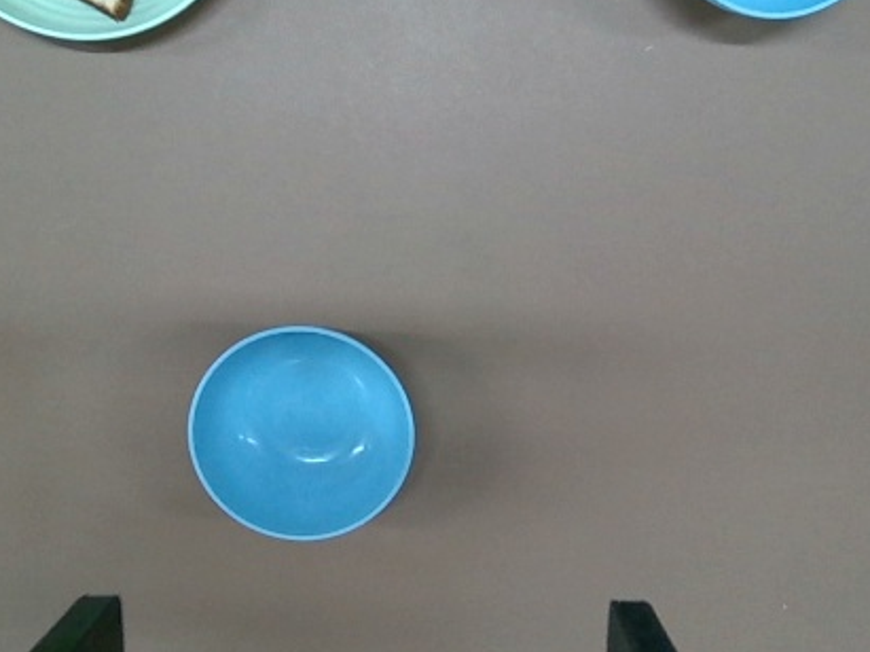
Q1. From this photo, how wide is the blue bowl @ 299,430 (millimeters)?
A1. 136

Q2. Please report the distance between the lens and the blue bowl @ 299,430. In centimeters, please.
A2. 53.3

